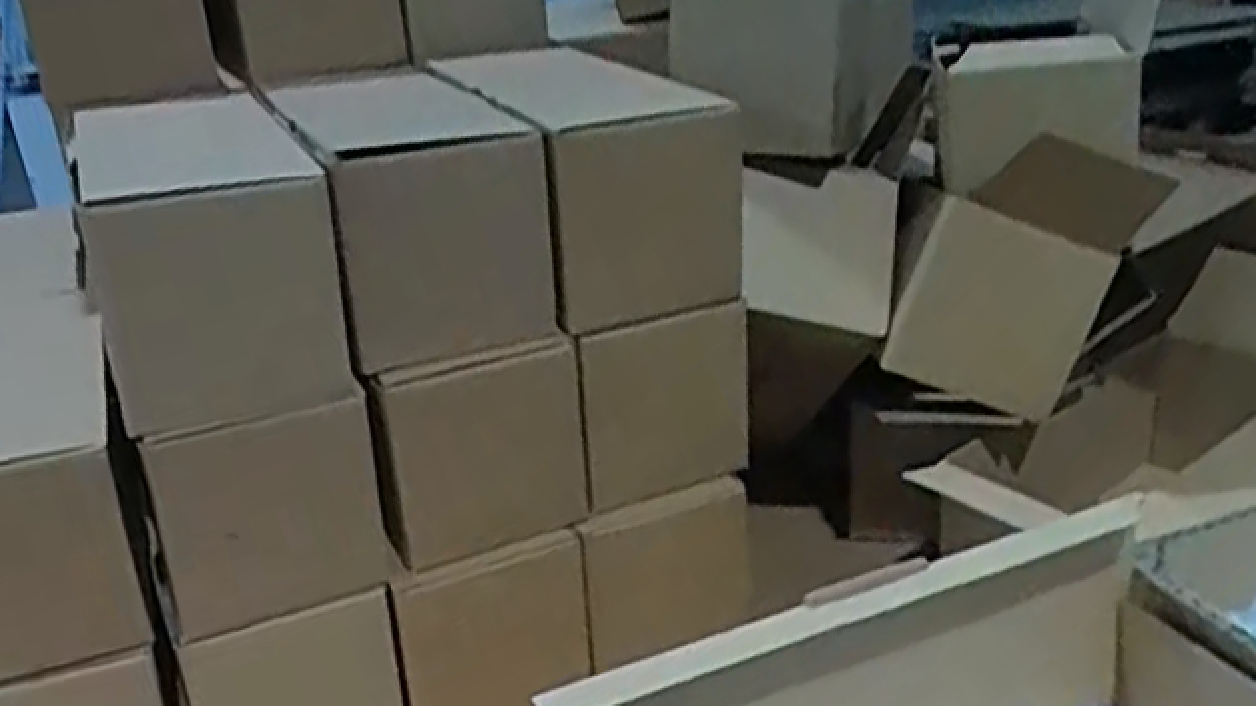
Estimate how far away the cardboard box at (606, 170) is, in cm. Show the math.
Edges: (429, 64), (738, 295)
Physical size: about 21.1 cm
Size in the image = sqrt((738 - 429)^2 + (295 - 64)^2) = 386 px
Focal length: about 1160 px
Depth = focal length * physical size / size in the image = 1160 * 21.1 / 386 = 63.4 cm
